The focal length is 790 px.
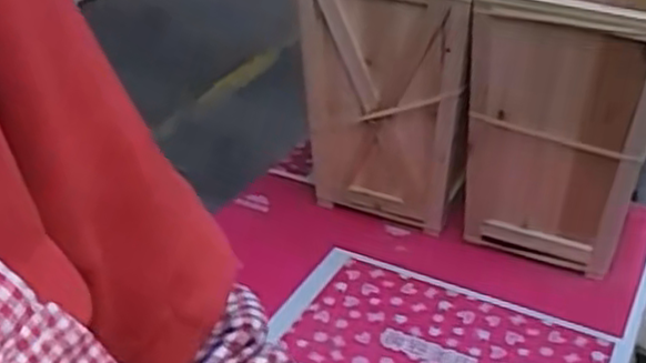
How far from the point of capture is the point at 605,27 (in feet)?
2.853

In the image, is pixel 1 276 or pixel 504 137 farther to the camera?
pixel 504 137

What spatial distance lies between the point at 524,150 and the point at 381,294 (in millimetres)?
267

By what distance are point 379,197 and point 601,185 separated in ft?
1.074

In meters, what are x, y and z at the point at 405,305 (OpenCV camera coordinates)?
(0.108, 0.161, 1.019)

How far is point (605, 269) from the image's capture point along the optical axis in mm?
1036

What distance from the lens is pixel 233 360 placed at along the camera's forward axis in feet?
1.076

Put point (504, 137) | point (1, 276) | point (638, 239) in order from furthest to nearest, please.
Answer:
point (638, 239), point (504, 137), point (1, 276)

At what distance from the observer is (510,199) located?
1067 mm

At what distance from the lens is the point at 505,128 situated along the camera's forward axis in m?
1.006

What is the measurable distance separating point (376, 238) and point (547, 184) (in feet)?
0.878

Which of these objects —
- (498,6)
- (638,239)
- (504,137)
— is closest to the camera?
(498,6)

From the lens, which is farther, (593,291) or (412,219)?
(412,219)

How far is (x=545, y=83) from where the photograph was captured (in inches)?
39.79

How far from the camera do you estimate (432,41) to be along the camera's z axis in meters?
0.996

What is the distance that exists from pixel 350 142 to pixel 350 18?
0.606ft

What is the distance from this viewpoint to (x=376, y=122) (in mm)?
1084

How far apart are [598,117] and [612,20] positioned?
19.4cm

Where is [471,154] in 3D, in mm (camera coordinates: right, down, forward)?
(203, -36, 1061)

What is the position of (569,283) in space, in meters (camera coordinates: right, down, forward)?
(0.335, 0.138, 1.049)

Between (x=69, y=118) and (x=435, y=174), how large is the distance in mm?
903

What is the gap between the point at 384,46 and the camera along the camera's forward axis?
102.5cm
